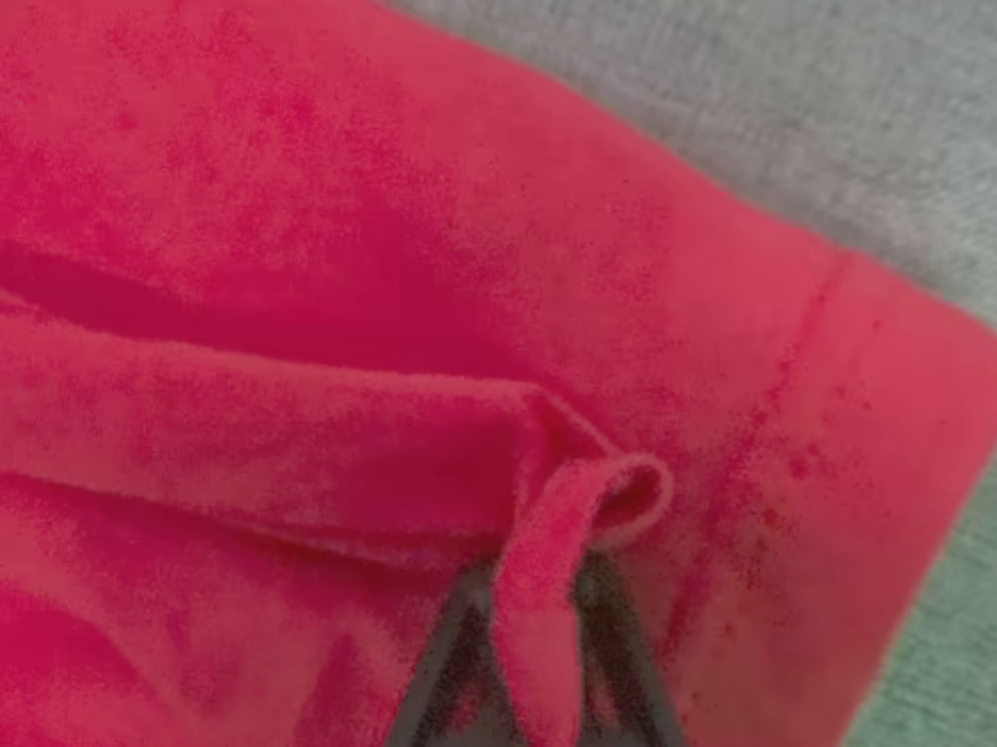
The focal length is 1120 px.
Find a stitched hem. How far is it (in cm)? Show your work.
Pixel: (804, 417)
Edges: (711, 510), (907, 612)
Size in pixels = √((907 − 711)² + (612 − 510)²) = 221 px
True size ≈ 2.2 cm
Distance = focal length × true size ÷ size in pixels = 1120 × 2.2 ÷ 221 = 11.1 cm
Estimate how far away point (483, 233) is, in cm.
10.5
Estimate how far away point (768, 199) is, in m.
0.11
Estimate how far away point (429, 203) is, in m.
0.10
